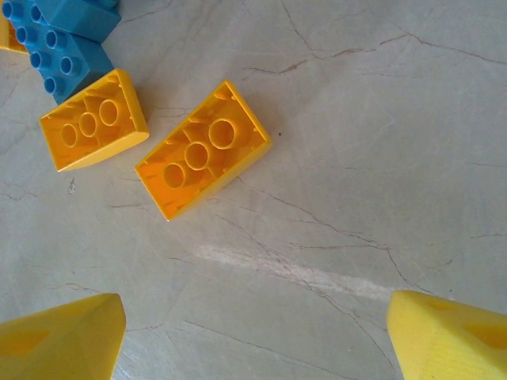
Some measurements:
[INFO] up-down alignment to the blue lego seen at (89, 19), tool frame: up: 3.2 inches
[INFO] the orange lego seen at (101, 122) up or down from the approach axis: up
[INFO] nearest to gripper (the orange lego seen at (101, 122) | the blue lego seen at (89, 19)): orange lego
